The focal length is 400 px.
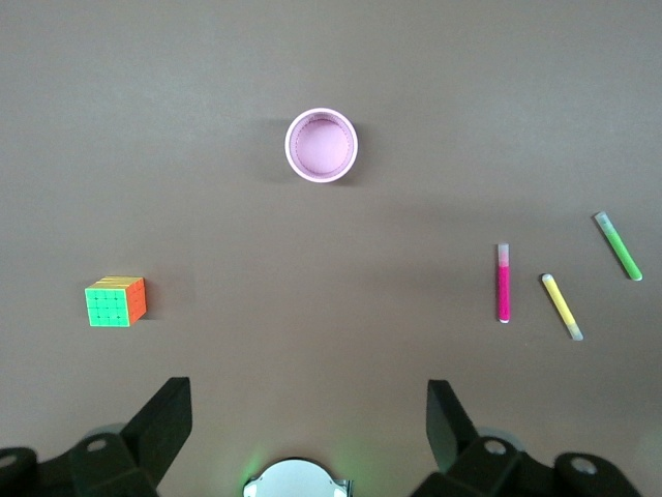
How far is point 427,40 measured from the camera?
54.7cm

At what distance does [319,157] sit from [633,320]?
1.885ft

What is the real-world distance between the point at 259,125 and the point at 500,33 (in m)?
0.36

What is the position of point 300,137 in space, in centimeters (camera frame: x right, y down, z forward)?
(-4.6, -15.9, 55.1)

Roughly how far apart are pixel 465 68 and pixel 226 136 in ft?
1.15

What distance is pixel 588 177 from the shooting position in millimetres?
595

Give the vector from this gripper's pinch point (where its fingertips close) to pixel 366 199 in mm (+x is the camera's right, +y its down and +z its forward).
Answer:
(59, -142, 436)

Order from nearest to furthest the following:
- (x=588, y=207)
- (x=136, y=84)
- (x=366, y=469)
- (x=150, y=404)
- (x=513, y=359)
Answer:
1. (x=150, y=404)
2. (x=136, y=84)
3. (x=588, y=207)
4. (x=513, y=359)
5. (x=366, y=469)

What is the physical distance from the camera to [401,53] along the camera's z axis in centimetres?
55.0

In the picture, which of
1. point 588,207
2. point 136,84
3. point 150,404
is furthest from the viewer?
point 588,207

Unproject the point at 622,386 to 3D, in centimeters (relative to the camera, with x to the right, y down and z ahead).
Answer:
(49.4, 22.9, 68.2)

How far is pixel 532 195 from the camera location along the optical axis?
1.971 ft

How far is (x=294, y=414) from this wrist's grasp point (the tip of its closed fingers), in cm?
57.0

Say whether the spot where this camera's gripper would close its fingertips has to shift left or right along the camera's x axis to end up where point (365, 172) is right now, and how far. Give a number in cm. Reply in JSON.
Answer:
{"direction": "right", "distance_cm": 5.7}

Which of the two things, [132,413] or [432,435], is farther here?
[132,413]

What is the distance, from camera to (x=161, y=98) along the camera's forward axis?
1.843 ft

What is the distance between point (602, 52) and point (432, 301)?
1.397 feet

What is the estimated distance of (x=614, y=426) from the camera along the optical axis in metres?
0.70

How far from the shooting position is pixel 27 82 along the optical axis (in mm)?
555

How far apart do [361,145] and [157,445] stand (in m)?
0.51

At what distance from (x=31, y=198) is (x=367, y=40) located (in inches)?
21.35

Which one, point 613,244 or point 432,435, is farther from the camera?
point 613,244

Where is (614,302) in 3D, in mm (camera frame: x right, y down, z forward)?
(455, 81, 644)

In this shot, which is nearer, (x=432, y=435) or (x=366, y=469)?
(x=432, y=435)

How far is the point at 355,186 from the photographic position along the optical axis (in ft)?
1.95

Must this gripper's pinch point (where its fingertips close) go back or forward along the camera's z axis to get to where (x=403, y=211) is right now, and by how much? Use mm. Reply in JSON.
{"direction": "forward", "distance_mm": 441}

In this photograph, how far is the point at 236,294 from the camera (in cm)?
63.4
